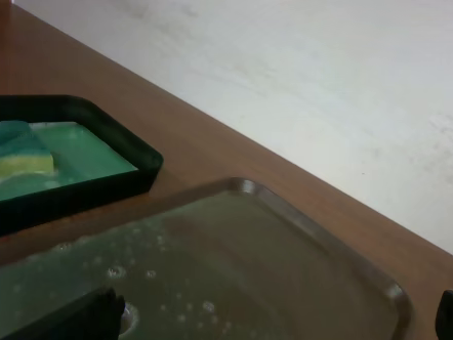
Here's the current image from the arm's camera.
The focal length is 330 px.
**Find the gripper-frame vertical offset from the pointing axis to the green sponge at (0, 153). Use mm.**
Down: 37mm

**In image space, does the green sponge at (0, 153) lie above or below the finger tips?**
Above

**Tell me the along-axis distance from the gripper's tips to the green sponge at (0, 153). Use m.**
Roughly 0.235m

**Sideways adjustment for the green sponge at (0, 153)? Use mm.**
Left: 275mm

